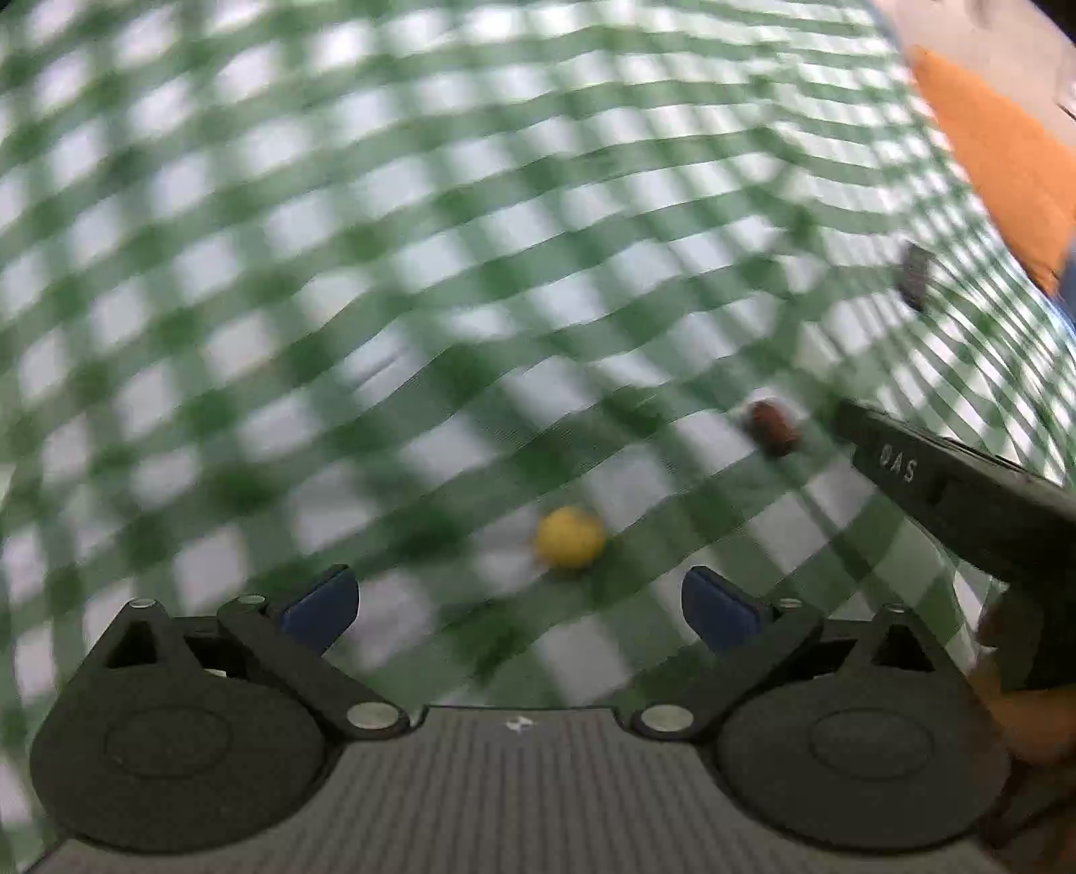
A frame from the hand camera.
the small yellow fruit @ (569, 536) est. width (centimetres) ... 2.9
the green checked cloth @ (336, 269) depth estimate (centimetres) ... 27.1
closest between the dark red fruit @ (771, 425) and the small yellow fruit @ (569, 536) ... small yellow fruit
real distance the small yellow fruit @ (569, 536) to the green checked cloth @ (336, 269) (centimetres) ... 20.6
